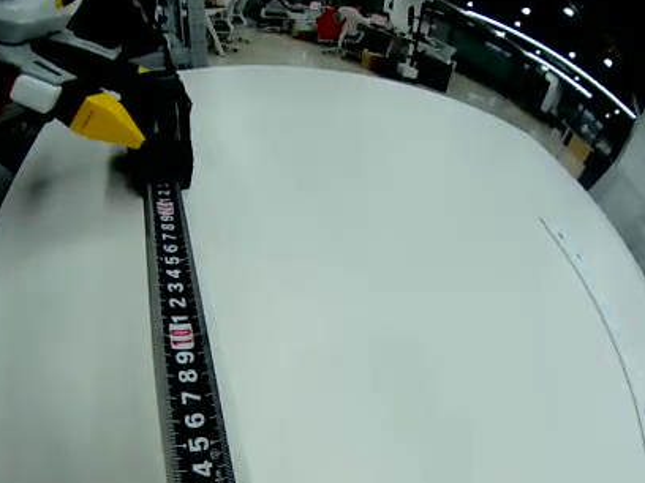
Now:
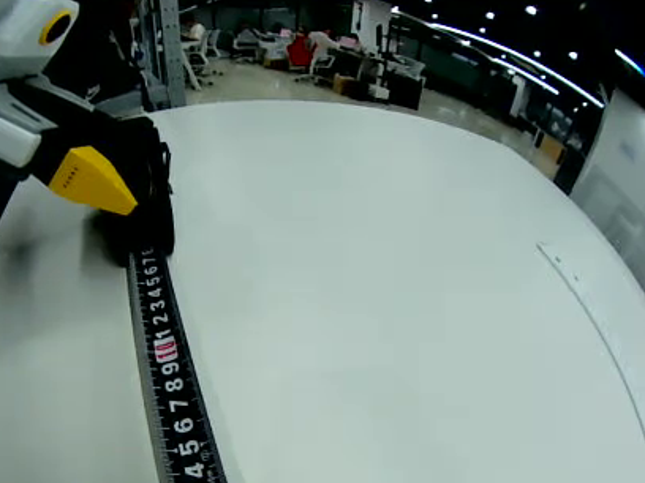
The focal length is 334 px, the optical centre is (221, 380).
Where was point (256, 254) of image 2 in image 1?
[267, 197]
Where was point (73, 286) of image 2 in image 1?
[92, 216]
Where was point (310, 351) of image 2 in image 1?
[309, 280]
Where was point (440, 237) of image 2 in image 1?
[447, 203]
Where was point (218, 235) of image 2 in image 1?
[232, 179]
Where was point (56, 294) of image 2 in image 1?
[75, 223]
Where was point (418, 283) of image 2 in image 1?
[419, 237]
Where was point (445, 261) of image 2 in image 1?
[449, 223]
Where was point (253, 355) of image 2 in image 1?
[255, 280]
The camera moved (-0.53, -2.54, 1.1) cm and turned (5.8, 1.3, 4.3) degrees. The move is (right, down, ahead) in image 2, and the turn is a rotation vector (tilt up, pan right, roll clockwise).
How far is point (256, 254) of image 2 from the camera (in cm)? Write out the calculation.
Same point in image 1: (267, 197)
Lens distortion: too large to triangulate
Estimated depth ≈ 20.8 cm
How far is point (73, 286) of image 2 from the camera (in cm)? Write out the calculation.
Same point in image 1: (92, 216)
Lens distortion: too large to triangulate
Estimated depth ≈ 20.2 cm
